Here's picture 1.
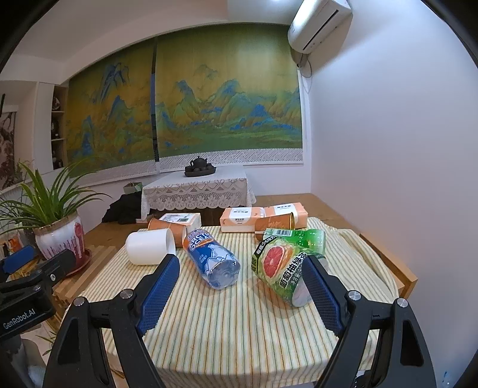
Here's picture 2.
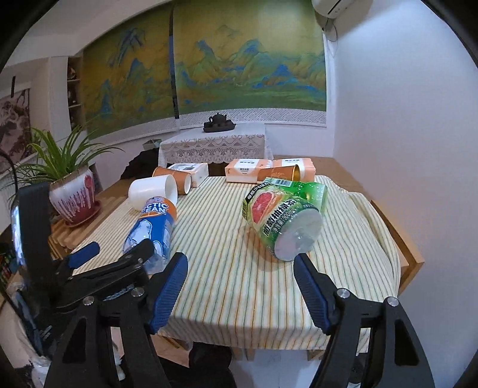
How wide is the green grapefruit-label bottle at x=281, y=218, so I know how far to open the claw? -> about 7.3 cm
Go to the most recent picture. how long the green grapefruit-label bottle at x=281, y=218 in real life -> about 12.1 cm
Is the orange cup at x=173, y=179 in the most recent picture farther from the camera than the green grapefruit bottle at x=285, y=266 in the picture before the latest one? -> yes
